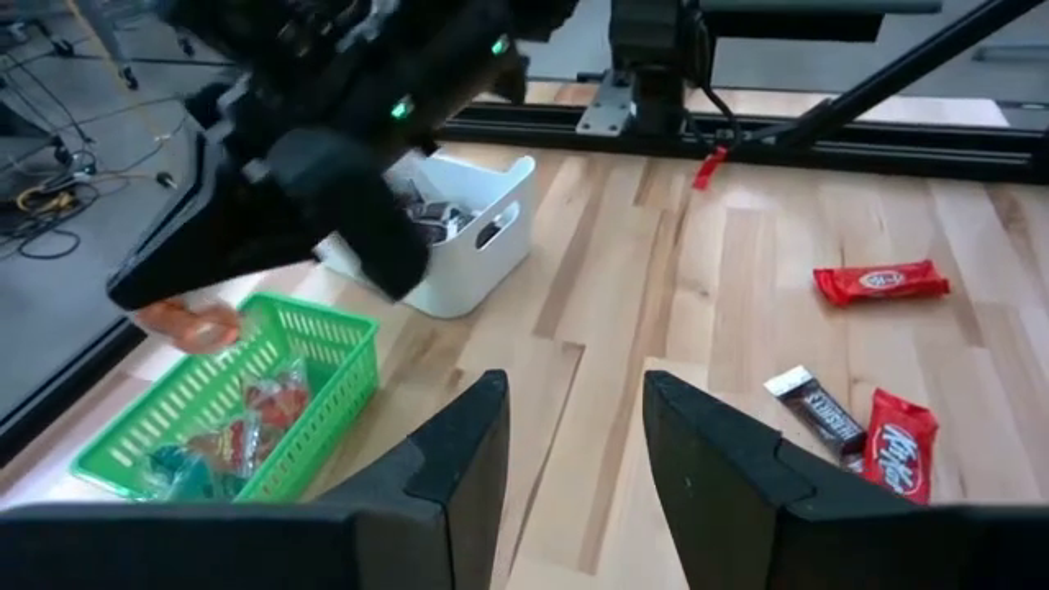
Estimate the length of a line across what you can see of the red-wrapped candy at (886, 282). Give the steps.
Physical span ≈ 8.9 cm
Endpoints: (819, 288), (945, 278)
Span in the image = √((945 − 819)² + (288 − 278)²) = 126 px
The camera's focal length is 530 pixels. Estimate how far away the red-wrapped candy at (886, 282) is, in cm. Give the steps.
Distance from the camera = focal length × physical span ÷ span in the image = 530 × 8.9 ÷ 126 = 37.4 cm
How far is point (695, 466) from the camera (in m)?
0.080
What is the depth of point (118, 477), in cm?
30.5
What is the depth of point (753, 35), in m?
0.760
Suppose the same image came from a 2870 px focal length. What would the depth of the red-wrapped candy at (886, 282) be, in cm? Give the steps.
Distance from the camera = focal length × physical span ÷ span in the image = 2870 × 8.9 ÷ 126 = 202.7 cm
